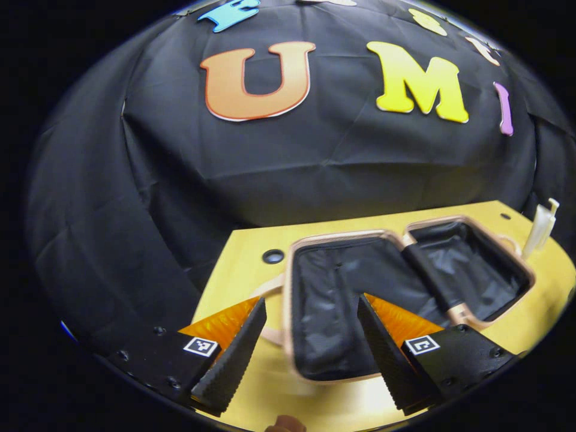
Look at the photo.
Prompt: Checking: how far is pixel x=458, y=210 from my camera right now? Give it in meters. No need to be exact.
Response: Approximately 0.47 meters.

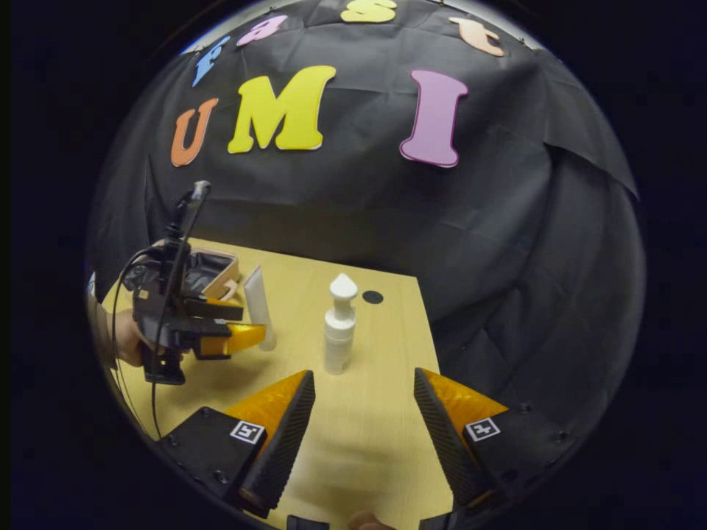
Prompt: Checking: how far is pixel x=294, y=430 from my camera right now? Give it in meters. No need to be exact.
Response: Approximately 0.09 meters.

